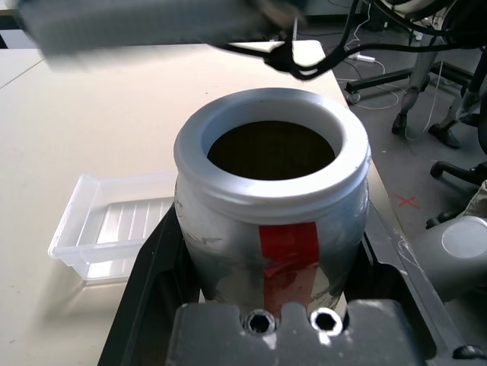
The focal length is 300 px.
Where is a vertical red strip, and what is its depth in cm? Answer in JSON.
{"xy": [290, 245], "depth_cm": 7.4}
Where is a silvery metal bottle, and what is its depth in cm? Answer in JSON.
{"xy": [272, 242], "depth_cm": 7.4}
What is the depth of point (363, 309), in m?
0.069
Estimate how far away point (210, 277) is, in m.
0.091
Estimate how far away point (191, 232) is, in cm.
8.5
